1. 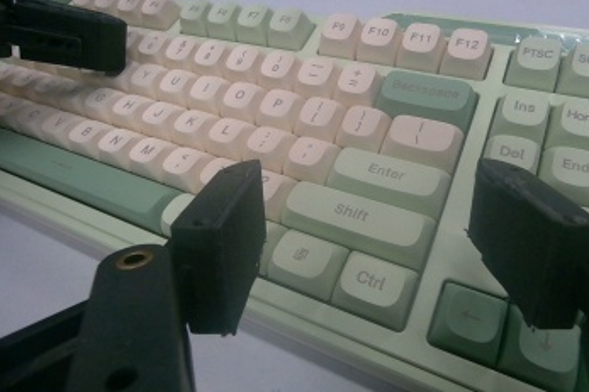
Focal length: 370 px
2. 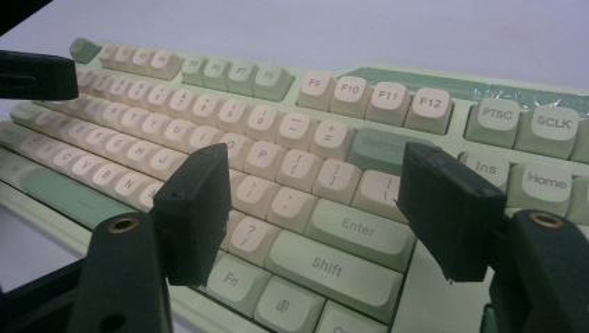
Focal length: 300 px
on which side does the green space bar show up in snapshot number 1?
Left

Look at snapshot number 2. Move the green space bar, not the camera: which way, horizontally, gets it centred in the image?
Right

